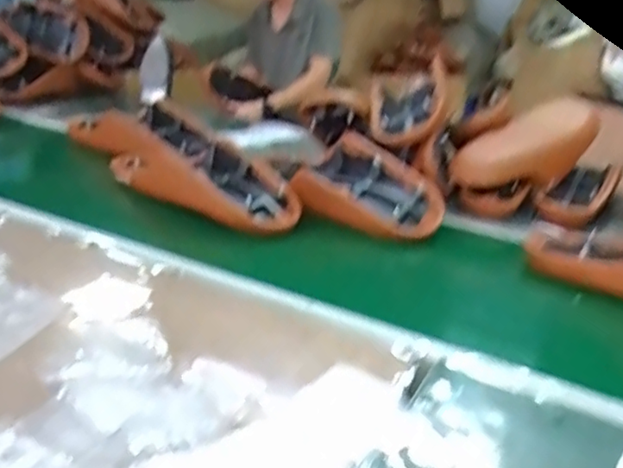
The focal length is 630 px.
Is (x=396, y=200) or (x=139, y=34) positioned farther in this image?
(x=139, y=34)

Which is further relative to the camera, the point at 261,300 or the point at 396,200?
the point at 396,200

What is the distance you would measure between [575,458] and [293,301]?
17.16 inches

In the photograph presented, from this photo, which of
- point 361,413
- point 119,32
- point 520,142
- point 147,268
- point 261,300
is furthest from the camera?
point 119,32

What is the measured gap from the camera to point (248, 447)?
0.64 metres

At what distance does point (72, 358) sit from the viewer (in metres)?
0.73

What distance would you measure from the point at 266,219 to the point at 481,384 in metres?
0.58

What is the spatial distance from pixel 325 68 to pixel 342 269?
1191 millimetres

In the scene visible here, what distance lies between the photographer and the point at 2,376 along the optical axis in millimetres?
699

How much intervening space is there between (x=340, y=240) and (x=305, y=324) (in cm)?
44.5

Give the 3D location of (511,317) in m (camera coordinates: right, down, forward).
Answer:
(0.416, 0.173, 1.305)

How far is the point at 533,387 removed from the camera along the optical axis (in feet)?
2.58

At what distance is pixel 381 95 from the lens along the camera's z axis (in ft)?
5.00

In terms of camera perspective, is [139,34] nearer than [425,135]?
No

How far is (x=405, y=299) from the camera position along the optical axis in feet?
4.42

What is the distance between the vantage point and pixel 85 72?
7.551 feet

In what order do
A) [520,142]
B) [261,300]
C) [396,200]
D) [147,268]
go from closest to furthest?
[261,300], [147,268], [396,200], [520,142]

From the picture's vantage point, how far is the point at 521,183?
1.44 m

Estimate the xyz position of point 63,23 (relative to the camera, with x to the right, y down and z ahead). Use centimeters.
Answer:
(-91.4, -77.5, 231.3)

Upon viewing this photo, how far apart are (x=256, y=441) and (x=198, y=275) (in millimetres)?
424

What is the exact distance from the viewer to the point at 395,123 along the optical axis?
1.44 metres

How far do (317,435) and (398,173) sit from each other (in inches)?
29.34

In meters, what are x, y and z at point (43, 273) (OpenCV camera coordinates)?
(-0.447, 0.065, 1.046)
